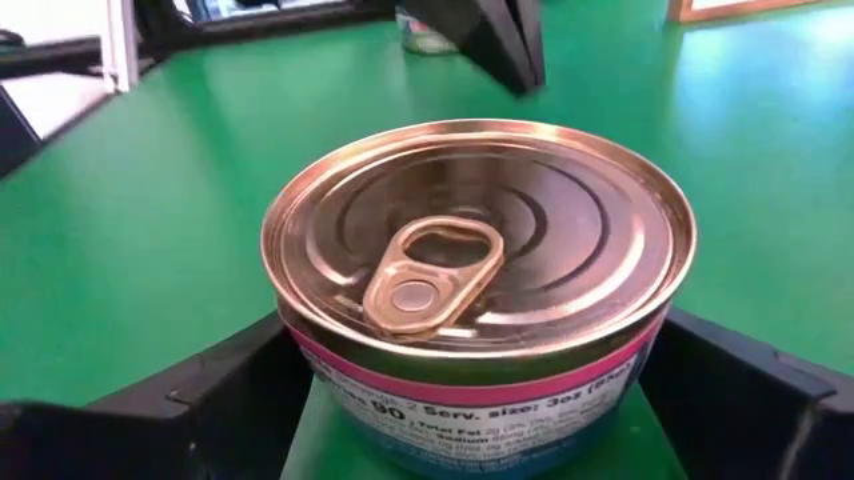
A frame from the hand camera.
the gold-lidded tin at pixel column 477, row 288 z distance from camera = 7.4 centimeters.
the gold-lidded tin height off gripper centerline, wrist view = Up: 2.2 centimeters.
